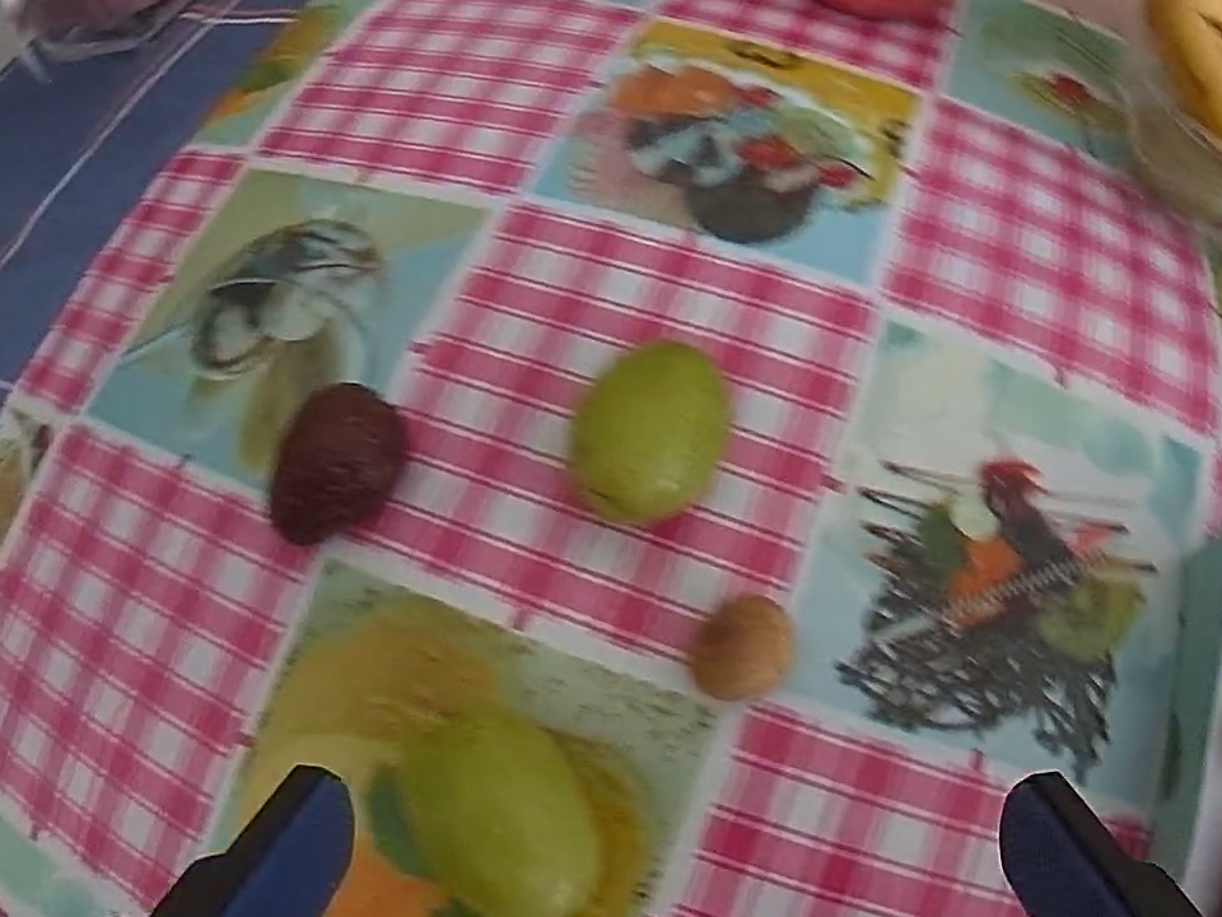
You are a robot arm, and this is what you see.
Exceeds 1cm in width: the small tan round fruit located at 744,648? Yes.
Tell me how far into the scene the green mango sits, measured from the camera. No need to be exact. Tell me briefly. Depth: 15cm.
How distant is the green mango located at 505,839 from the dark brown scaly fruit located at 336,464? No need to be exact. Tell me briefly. Somewhere around 10cm.
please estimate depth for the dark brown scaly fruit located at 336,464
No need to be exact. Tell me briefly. 18cm, roughly.
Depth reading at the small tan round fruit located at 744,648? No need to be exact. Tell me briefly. Somewhere near 18cm.
